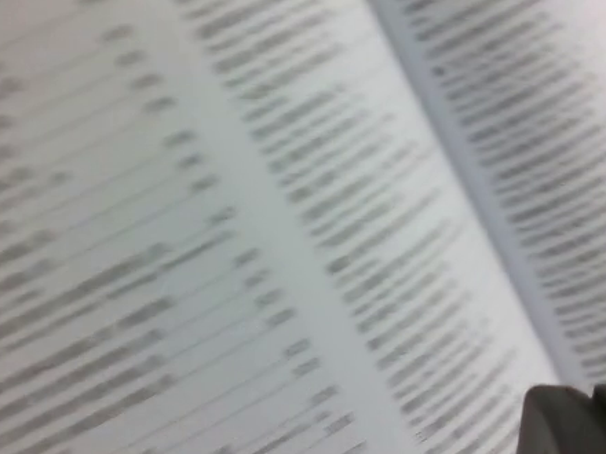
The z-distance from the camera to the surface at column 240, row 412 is 0.236 metres.
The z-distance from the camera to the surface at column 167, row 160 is 0.228 metres.
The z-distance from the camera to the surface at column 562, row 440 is 0.097 metres.
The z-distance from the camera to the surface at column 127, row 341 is 0.223 metres.
